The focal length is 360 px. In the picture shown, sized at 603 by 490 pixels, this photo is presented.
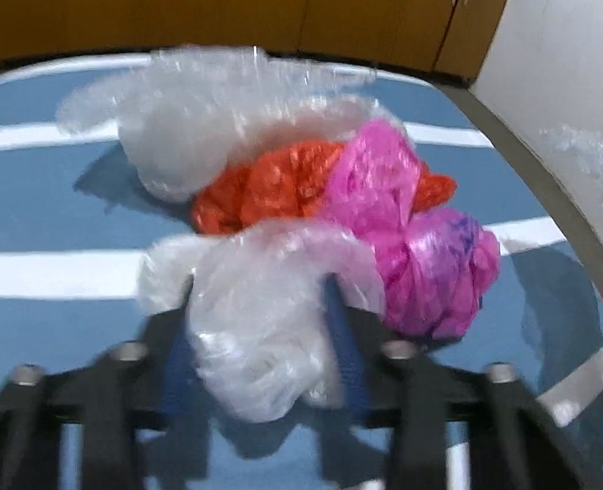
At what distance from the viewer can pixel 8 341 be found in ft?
0.40

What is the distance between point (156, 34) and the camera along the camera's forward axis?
4.064ft

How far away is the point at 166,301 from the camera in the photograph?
0.389 feet

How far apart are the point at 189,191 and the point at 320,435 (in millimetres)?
139

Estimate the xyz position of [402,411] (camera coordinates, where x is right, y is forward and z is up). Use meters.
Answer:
(0.021, 0.065, -0.034)

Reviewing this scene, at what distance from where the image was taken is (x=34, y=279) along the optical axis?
145 millimetres

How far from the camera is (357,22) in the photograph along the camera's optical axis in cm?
142.0

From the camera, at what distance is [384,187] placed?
15.6cm

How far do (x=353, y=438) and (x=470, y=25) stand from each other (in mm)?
2088

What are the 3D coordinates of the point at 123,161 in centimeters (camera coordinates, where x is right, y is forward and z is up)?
(-12.0, 21.4, 5.5)

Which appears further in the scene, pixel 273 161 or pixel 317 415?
pixel 273 161

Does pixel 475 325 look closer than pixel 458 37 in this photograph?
Yes

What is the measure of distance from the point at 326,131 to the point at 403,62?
1799 millimetres

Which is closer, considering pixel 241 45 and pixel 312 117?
pixel 312 117

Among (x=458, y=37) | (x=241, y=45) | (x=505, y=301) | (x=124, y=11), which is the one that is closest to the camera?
(x=505, y=301)

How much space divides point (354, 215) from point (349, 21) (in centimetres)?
163.6

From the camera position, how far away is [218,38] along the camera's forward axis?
1.34 m

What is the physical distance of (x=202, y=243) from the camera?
0.427ft

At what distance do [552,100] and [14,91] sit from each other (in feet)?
6.56

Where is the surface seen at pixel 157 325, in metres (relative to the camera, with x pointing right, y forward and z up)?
(-0.037, 0.087, -0.022)

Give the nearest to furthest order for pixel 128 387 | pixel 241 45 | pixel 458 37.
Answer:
pixel 128 387 < pixel 241 45 < pixel 458 37

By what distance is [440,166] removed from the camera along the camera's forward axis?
0.951ft

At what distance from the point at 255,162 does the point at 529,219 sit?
25.0cm
